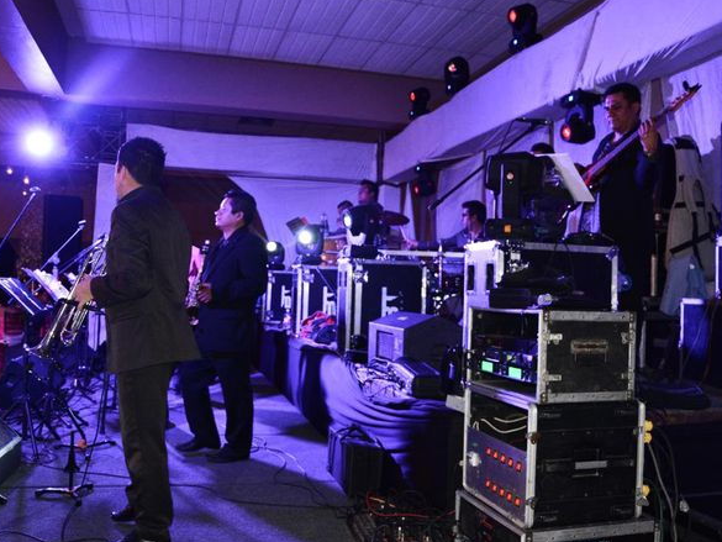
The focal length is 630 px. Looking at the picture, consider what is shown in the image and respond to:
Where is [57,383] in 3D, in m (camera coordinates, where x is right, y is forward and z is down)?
(-2.31, 4.75, 0.85)

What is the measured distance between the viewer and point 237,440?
12.8ft

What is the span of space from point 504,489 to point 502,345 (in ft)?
2.00

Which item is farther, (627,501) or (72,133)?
(72,133)

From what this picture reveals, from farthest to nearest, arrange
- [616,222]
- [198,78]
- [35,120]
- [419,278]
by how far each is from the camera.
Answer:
1. [35,120]
2. [198,78]
3. [419,278]
4. [616,222]

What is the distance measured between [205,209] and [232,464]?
8411 mm

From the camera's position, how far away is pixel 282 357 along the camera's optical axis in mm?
6400

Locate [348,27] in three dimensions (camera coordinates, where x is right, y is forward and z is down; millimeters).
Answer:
(-138, 6979, -2711)

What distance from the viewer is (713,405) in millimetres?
2977

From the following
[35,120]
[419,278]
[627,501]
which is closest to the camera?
[627,501]

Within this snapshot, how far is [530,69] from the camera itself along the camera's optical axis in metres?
5.65

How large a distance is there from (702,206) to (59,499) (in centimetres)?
428

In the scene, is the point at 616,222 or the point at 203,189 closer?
the point at 616,222

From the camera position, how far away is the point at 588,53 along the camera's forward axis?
488 cm

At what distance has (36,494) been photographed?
3.16m

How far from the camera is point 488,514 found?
227cm

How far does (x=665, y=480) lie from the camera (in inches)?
109

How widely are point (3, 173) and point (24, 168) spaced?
686 millimetres

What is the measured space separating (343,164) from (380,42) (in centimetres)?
238

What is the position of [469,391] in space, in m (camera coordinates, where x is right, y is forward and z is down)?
(0.43, 2.50, 0.48)

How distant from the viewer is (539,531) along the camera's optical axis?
2048 millimetres

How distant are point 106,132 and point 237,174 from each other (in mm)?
1873

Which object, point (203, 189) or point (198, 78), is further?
point (203, 189)
